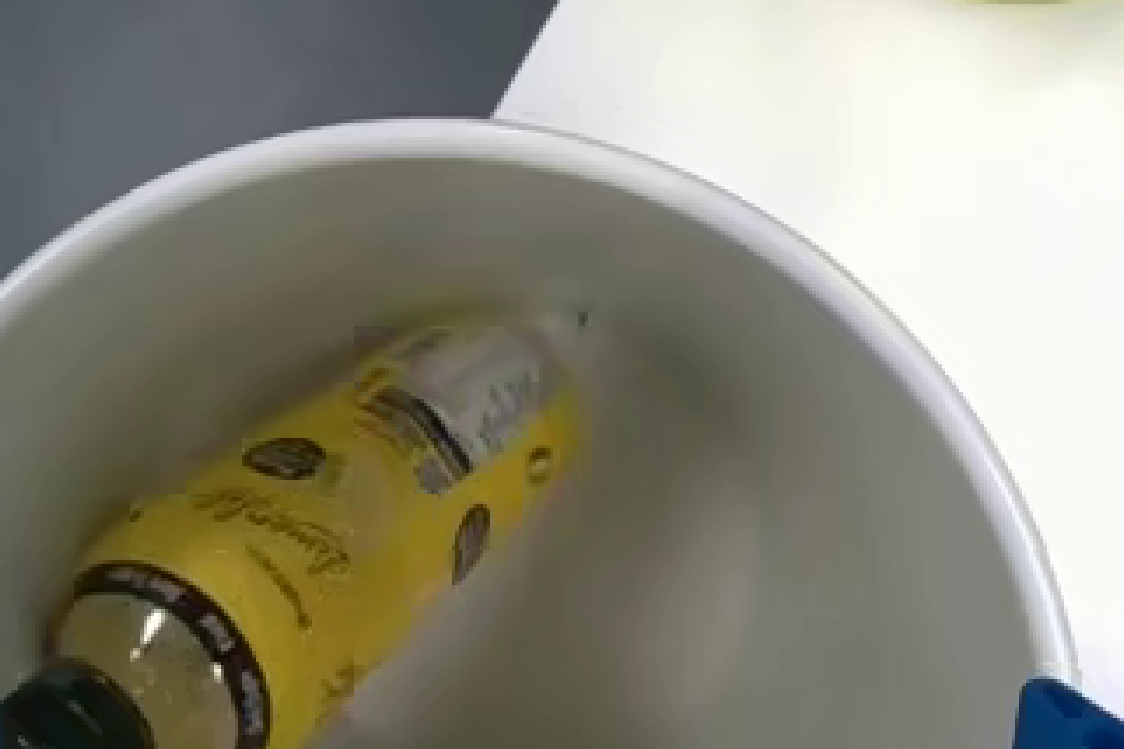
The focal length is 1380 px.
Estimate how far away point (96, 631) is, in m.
0.263
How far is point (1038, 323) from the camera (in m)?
0.434
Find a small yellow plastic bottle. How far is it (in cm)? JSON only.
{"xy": [330, 554], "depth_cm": 29.6}
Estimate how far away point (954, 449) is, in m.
0.213
